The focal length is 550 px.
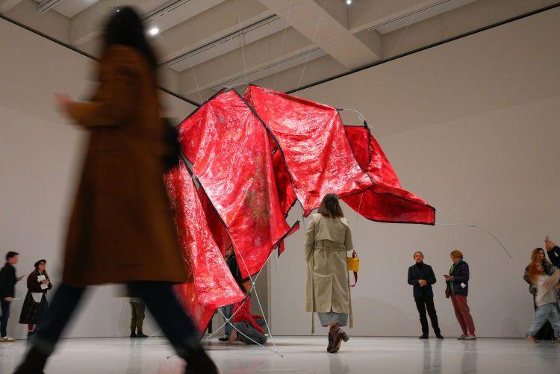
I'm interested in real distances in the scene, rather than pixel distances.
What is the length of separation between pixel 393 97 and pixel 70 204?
1110 cm

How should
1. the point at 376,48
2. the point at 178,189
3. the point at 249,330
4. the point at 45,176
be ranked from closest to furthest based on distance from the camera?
the point at 178,189
the point at 249,330
the point at 45,176
the point at 376,48

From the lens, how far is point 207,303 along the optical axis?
4618mm

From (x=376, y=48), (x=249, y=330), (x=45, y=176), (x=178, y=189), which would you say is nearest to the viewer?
(x=178, y=189)

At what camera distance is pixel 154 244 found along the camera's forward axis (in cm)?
197

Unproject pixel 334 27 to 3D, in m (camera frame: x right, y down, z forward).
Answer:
(1.13, -3.28, 11.30)

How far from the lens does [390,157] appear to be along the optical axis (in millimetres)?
12439

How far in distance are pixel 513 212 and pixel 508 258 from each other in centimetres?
88

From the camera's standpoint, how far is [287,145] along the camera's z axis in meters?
4.93

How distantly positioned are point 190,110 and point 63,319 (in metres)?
12.7

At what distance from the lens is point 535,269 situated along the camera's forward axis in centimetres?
849

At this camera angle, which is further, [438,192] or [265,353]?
[438,192]

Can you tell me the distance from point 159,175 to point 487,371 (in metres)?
2.38

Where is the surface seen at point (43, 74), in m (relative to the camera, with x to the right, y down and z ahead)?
(-4.72, -2.25, 10.74)

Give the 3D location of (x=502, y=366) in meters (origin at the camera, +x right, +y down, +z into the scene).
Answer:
(1.45, 1.17, 3.67)

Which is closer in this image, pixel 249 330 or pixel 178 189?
pixel 178 189

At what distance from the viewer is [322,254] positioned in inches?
215

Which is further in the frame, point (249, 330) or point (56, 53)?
point (56, 53)

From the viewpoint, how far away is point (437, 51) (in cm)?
1184

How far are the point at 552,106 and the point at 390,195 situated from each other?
6.70m

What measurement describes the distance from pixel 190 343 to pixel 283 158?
3054 millimetres

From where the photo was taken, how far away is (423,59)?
12.0 m

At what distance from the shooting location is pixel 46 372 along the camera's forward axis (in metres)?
3.20
